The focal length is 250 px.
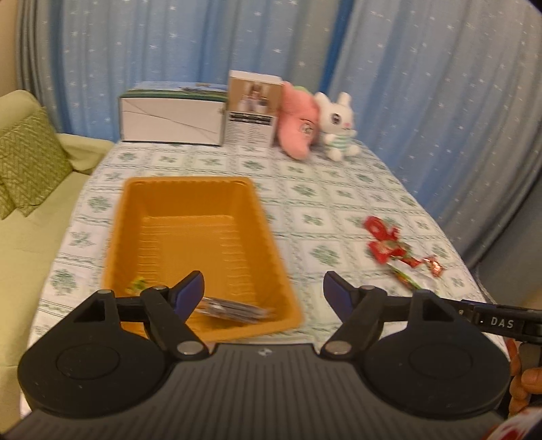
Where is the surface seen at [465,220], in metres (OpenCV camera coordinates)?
(1.055, 0.035, 1.016)

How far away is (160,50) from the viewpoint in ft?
2.468

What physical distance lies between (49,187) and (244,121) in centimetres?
92.7

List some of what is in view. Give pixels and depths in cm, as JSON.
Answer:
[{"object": "orange tray", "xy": [268, 237], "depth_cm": 33.8}]

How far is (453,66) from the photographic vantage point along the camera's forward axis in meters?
0.635

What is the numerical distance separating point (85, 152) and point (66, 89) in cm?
38.5

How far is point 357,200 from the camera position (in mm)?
561

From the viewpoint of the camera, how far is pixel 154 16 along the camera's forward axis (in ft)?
2.161

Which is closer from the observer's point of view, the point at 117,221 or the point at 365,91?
the point at 117,221

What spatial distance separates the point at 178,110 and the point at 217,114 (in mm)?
100

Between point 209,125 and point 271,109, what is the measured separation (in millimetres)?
162

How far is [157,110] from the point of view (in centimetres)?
54.8

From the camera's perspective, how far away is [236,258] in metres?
0.379

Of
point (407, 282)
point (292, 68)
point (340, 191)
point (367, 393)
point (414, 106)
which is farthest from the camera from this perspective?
point (414, 106)

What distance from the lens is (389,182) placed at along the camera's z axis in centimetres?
66.5

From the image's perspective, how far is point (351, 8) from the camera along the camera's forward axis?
1.915 feet

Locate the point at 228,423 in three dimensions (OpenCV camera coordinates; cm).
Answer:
(-0.7, 4.1, 3.6)

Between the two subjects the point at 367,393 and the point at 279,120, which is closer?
the point at 367,393
